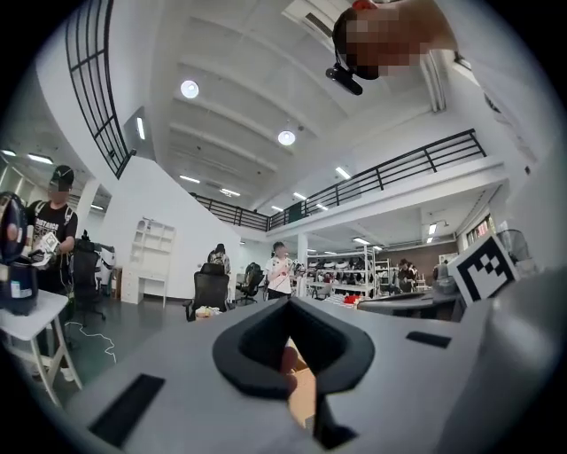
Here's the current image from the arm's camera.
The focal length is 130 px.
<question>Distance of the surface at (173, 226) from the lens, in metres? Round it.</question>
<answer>Roughly 3.0 metres.</answer>
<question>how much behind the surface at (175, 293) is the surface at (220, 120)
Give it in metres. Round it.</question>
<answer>Looks like 1.4 metres.</answer>
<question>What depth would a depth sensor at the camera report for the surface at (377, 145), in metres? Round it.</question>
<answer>3.1 metres or so.</answer>
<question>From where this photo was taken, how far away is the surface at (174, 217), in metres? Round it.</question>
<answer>It's 3.0 metres away.</answer>
